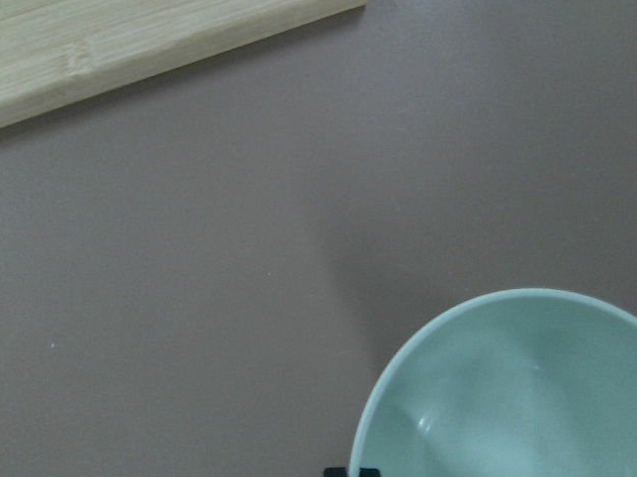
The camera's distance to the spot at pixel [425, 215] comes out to 22.2 centimetres.
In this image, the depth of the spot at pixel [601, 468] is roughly 19.0 centimetres.
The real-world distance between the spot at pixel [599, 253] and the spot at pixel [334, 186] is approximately 12.9 centimetres.
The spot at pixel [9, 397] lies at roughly 20.0 centimetres from the camera.
